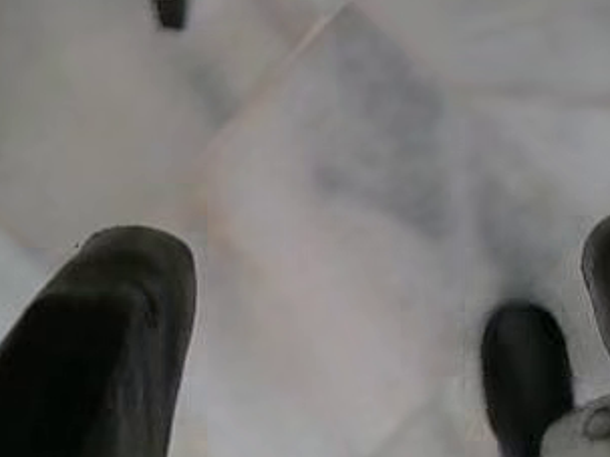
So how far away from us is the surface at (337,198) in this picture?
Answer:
Roughly 25.3 inches.
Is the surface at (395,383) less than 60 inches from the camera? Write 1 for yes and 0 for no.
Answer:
1
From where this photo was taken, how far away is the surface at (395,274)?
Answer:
Roughly 25.2 inches.
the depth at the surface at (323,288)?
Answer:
Roughly 25.5 inches.
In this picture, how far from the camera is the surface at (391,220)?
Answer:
Roughly 25.1 inches.
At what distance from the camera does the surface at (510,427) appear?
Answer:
Roughly 23.2 inches.
